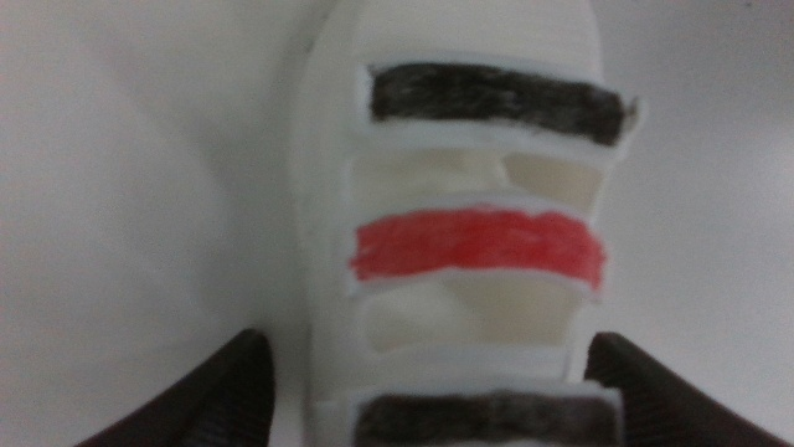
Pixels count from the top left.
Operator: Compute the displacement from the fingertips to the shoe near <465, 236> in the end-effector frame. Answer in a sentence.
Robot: The gripper-frame move from the fingertips to the shoe near <465, 236> is 0.2 cm right, 4.4 cm up and 3.2 cm back.
